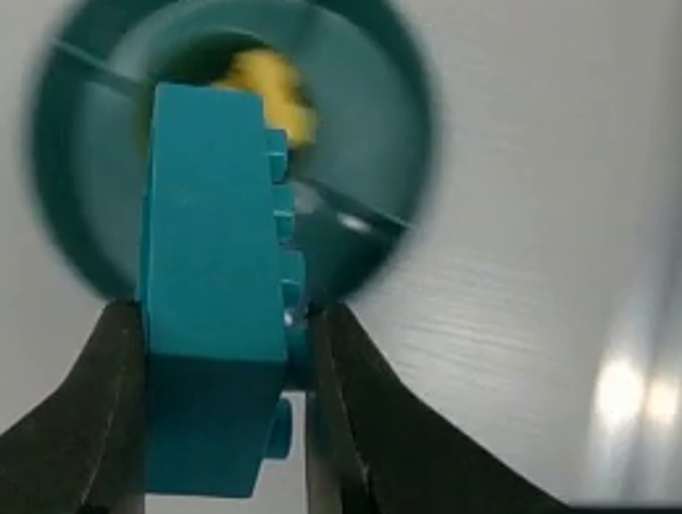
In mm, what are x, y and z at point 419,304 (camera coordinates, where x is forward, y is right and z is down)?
(451, 33, 19)

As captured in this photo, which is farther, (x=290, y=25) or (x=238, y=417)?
(x=290, y=25)

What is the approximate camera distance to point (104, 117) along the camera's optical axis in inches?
14.52

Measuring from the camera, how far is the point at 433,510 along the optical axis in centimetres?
7.7

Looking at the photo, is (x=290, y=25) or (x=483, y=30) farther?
(x=483, y=30)

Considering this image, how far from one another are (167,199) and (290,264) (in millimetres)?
22

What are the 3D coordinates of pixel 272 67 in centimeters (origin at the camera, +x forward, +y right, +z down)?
(34.1, -2.3, -6.3)

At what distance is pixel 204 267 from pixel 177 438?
24 mm

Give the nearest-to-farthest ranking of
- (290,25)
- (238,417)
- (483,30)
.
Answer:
(238,417) → (290,25) → (483,30)

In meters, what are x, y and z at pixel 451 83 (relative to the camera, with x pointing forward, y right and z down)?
(0.454, 0.048, -0.076)

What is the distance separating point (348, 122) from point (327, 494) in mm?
258

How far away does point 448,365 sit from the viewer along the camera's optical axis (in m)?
0.450

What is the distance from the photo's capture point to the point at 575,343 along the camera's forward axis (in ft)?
1.481

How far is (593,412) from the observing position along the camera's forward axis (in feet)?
1.482

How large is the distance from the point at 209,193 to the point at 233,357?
0.106 ft

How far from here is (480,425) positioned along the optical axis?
450 millimetres

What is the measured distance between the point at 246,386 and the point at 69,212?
246 millimetres

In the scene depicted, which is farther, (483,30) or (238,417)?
(483,30)

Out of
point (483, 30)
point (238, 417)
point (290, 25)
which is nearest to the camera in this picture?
point (238, 417)

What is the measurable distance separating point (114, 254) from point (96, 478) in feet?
0.945

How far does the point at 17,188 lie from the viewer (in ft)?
1.482

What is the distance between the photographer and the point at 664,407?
45.5 centimetres

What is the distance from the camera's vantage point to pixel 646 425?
454mm
